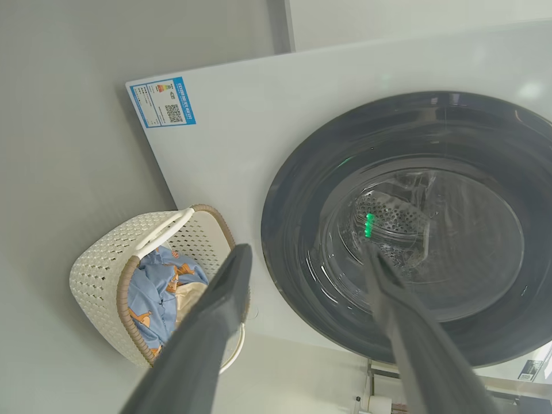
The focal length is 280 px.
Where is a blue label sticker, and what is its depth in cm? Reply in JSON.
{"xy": [161, 96], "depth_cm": 40.3}
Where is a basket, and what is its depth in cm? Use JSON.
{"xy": [187, 239], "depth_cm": 47.8}
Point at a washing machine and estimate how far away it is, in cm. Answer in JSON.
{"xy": [478, 135], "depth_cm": 28.2}
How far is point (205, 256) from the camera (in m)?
0.49
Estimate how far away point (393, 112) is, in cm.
28.6
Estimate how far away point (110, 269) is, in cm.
32.9
